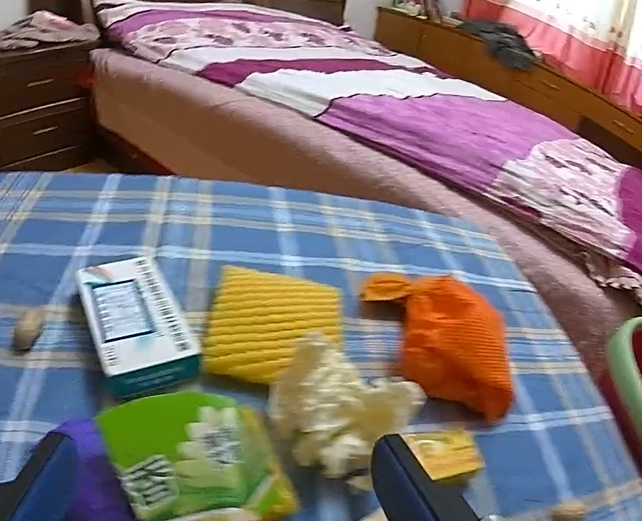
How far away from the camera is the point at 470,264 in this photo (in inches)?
15.91

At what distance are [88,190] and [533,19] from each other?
11.585ft

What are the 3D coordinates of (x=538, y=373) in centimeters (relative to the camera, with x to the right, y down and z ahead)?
(16.8, 7.7, 29.9)

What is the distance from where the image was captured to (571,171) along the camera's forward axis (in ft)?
3.67

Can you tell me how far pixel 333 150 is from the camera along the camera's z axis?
3.013 feet

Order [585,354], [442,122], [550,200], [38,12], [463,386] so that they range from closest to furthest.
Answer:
[463,386], [585,354], [550,200], [442,122], [38,12]

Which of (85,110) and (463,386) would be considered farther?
(85,110)

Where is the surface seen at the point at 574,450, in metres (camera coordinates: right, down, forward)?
(0.179, 0.117, 0.244)

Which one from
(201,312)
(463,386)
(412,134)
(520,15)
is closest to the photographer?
(463,386)

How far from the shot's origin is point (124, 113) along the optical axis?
1.33 metres

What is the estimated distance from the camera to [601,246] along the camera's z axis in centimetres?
68.4

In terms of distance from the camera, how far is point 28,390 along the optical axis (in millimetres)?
180

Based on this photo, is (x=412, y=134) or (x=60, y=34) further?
(x=60, y=34)

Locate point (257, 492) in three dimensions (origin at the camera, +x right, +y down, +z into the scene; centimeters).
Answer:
(-2.0, 8.3, 14.2)

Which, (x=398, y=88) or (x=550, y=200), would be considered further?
(x=398, y=88)

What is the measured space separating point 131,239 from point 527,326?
0.33 metres

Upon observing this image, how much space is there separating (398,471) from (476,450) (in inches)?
5.38

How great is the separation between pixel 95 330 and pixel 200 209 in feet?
0.58

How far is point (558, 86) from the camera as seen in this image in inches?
100.10

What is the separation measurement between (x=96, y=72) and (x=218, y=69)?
0.53m

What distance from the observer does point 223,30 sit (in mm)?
1637

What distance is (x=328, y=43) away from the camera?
2.00 meters
